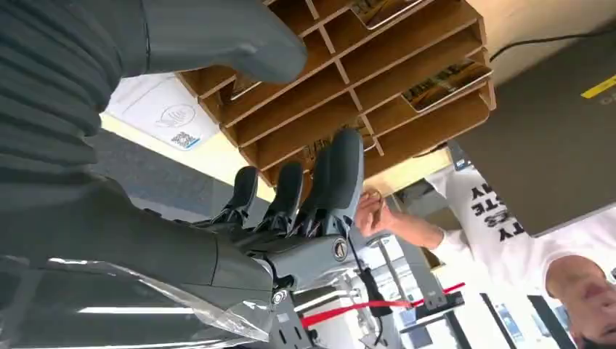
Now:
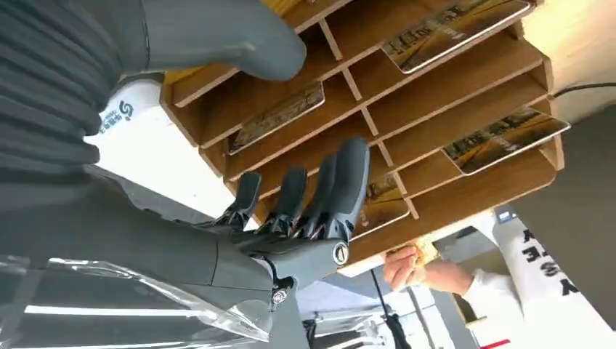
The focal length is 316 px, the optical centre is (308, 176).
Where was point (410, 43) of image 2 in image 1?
[373, 5]
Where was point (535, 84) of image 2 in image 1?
[473, 39]
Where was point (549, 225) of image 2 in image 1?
[491, 162]
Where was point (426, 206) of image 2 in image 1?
[389, 143]
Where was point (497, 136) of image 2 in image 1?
[443, 81]
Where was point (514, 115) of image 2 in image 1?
[456, 64]
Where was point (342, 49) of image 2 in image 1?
[319, 10]
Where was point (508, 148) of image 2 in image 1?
[450, 90]
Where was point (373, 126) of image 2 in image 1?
[345, 76]
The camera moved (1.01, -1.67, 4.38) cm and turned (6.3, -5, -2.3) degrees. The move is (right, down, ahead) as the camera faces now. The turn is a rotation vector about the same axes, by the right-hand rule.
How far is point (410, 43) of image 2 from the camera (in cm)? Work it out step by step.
Match in image 1: (373, 5)
Lens distortion: small
Corrected for the turn = (373, 5) rotated by (-6.3, 5, 2.3) degrees = (404, 48)
Parallax in x = 404 - 410 = -6 px, too small to triangulate
Depth ≈ 15.5 cm
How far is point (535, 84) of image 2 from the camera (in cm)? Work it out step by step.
Match in image 1: (473, 39)
Lens distortion: small
Corrected for the turn = (473, 39) rotated by (-6.3, 5, 2.3) degrees = (507, 80)
Parallax in x = 507 - 535 = -28 px
Pixels from centre = 507 - 308 = 199 px
Depth = (focal length * move right - pixels from centre * move ahead) / parallax = (316 * 1.01 - 199 * 4.38) / (-28) = (319.16 - 871.62) / (-28) = -552.46 / (-28) = 19.7 cm
